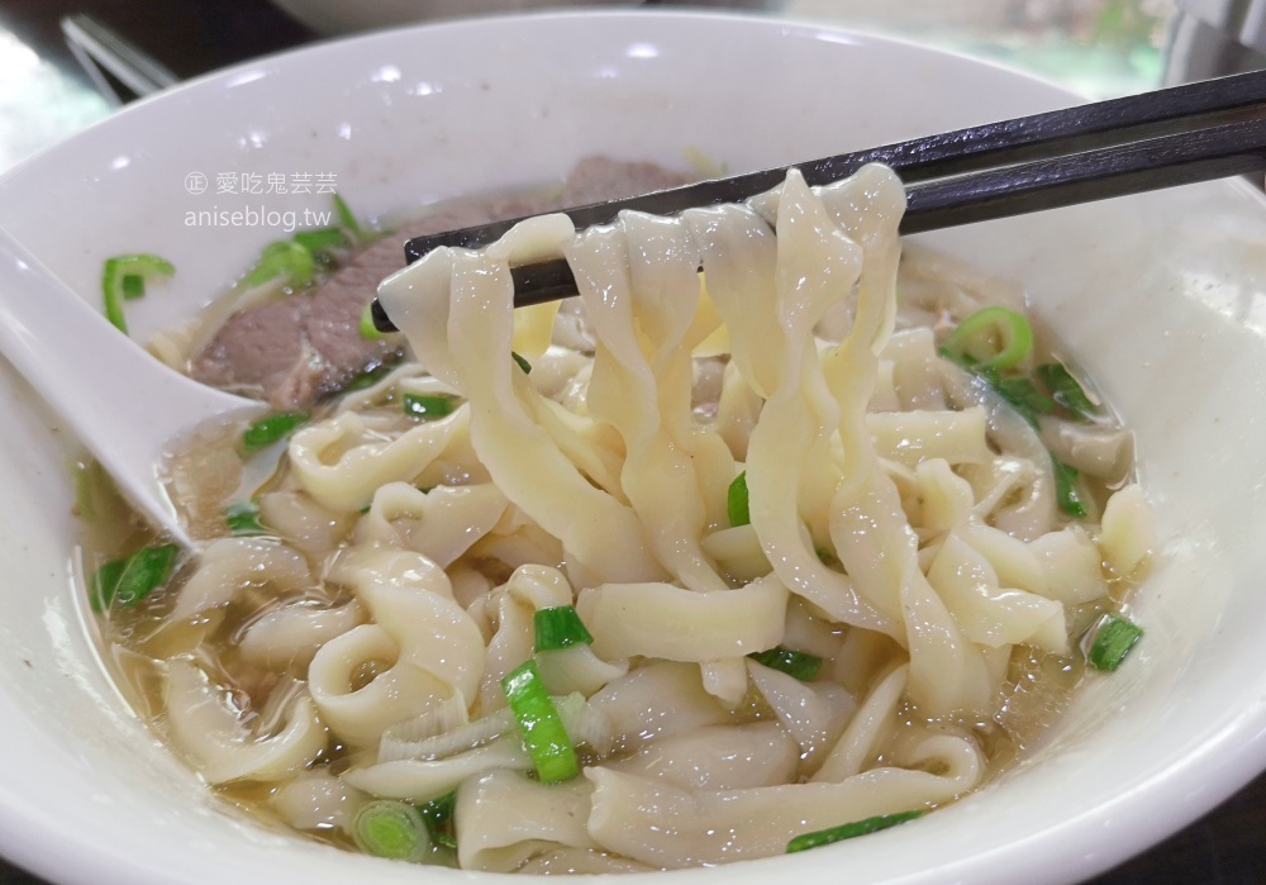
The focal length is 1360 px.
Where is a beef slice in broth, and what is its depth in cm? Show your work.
Pixel: (334, 309)
Edges: (201, 381), (653, 165)
Apparent size = √((653 − 201)² + (381 − 165)²) = 501 px
Physical size ≈ 9.6 cm
Distance = focal length × physical size ÷ apparent size = 1360 × 9.6 ÷ 501 = 26.1 cm
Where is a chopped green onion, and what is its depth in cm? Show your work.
Pixel: (850, 831)
Edges: (788, 846), (923, 813)
Apparent size = √((923 − 788)² + (846 − 813)²) = 139 px
Physical size ≈ 1.6 cm
Distance = focal length × physical size ÷ apparent size = 1360 × 1.6 ÷ 139 = 15.7 cm
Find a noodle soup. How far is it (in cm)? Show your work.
Pixel: (645, 555)
Edges: (113, 661), (1131, 456)
Apparent size = √((1131 − 113)² + (661 − 456)²) = 1038 px
Physical size ≈ 14.4 cm
Distance = focal length × physical size ÷ apparent size = 1360 × 14.4 ÷ 1038 = 18.9 cm
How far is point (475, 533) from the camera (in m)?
0.208
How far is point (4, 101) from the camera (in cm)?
33.8
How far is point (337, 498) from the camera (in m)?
0.221
